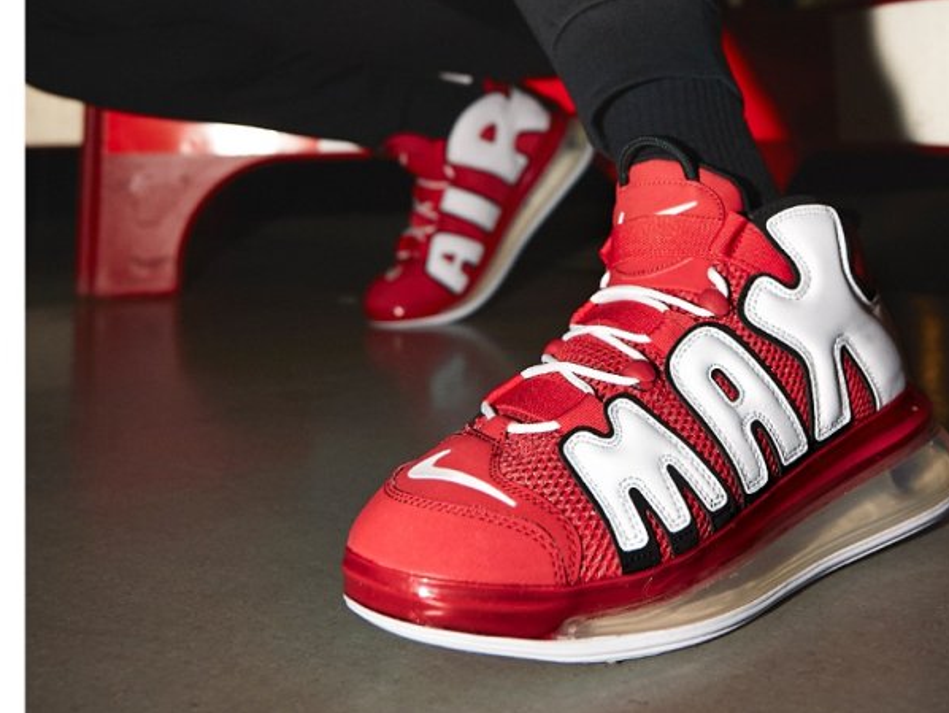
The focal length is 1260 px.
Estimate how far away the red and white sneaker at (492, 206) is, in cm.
150.1
